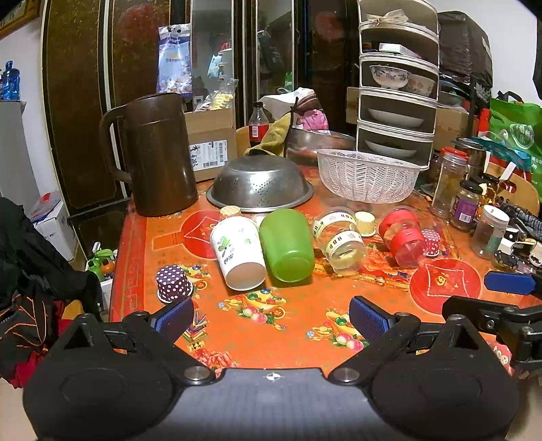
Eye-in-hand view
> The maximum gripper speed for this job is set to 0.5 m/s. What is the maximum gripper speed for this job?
The maximum gripper speed is 0.5 m/s.
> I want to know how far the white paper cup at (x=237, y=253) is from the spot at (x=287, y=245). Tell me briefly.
Around 6.2 cm.
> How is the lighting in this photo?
Bright and clear
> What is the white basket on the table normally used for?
Holding or carrying things
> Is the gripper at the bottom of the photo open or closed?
The gripper is open.
